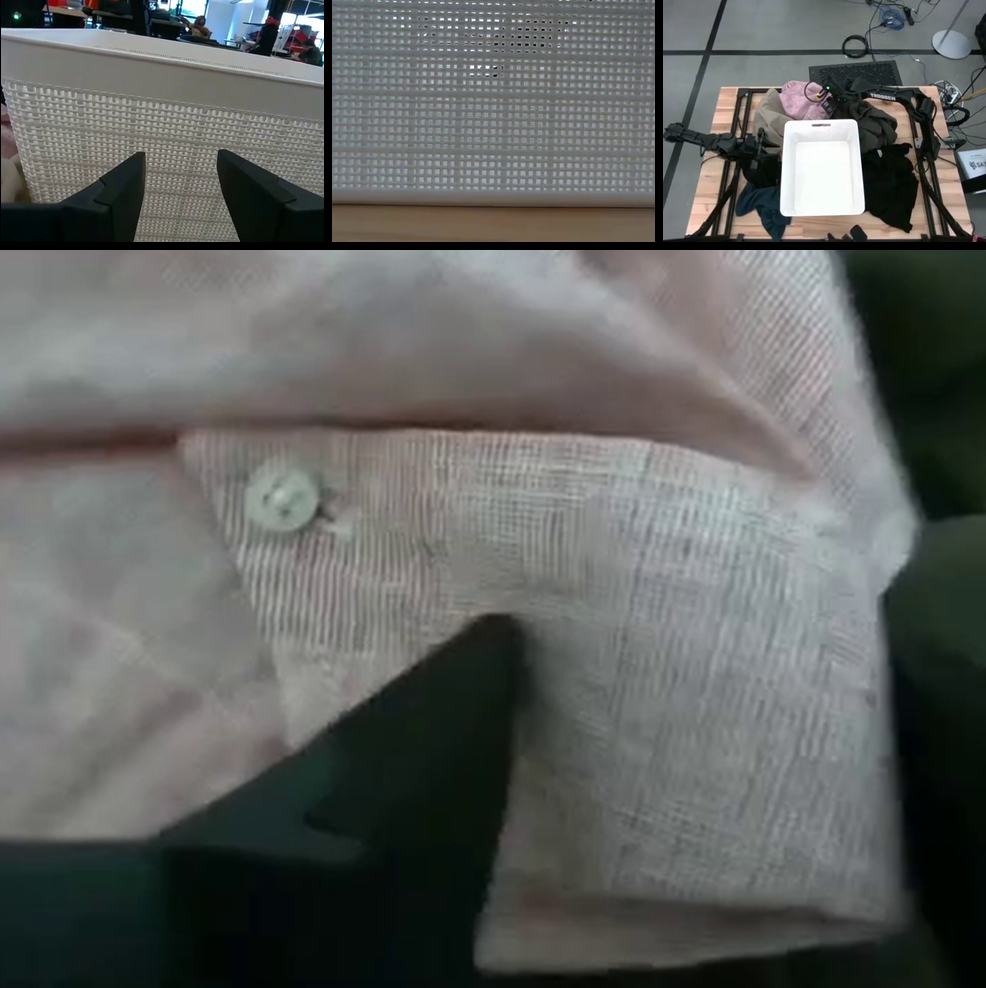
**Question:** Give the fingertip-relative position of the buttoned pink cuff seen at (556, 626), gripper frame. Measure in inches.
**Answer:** left: 0.6 inches / up: 0.4 inches / back: 0.5 inches

